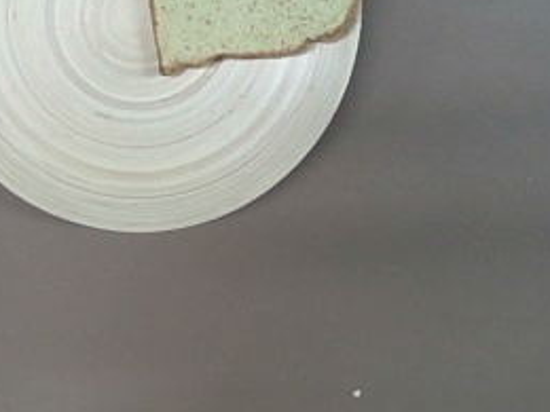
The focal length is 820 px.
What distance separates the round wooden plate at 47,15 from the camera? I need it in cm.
Somewhere near 55.9cm.

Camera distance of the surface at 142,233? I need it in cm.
Somewhere near 61.8cm.

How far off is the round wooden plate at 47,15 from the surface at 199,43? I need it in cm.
11.1cm

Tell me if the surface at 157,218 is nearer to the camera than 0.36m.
no

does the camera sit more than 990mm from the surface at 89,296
no

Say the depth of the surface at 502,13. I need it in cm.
That's 61.8cm.

